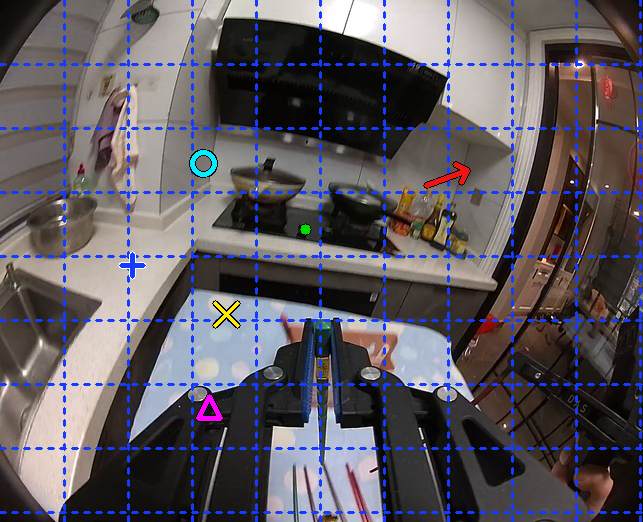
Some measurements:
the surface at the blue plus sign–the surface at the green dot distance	61 cm
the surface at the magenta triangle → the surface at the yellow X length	50 cm
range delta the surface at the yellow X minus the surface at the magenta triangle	46 cm
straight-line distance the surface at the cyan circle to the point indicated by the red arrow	149 cm
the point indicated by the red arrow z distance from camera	127 cm
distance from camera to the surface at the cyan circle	99 cm
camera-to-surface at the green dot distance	91 cm
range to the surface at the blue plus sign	49 cm
